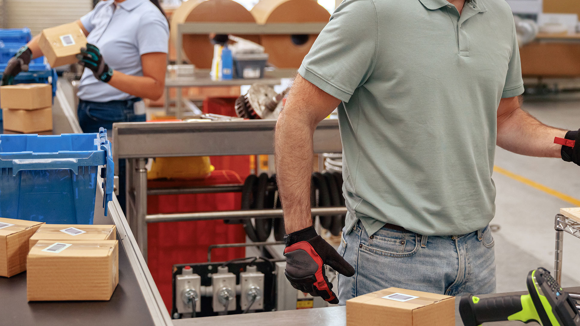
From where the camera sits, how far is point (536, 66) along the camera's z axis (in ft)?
36.0

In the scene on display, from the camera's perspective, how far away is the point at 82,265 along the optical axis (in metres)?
1.50

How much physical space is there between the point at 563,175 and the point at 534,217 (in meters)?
1.37

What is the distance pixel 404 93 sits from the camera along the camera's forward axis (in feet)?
5.62

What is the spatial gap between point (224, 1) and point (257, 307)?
3.40 m

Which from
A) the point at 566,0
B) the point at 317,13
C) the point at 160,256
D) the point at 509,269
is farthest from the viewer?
the point at 566,0

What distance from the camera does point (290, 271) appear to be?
166 cm

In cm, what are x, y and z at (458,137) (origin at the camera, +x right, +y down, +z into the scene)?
(36, -5, 175)

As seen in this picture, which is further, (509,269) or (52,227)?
(509,269)

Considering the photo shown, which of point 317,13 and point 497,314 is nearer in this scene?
point 497,314

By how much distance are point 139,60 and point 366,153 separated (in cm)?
190

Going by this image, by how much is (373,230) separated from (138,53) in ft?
6.38

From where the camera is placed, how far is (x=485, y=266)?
1.84m

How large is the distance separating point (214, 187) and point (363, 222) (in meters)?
1.82

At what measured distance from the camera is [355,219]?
1834 mm

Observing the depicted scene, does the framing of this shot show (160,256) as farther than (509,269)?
No

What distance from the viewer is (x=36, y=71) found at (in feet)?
11.6

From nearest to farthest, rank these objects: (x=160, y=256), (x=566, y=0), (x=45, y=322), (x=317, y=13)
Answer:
(x=45, y=322)
(x=160, y=256)
(x=317, y=13)
(x=566, y=0)

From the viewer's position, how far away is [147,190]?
3.31 m

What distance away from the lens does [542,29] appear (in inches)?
421

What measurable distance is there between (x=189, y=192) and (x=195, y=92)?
126 inches

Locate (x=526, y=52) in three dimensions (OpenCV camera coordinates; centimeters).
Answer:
(314, -147, 1089)

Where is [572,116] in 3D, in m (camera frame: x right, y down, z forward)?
(3.33, -0.54, 9.61)
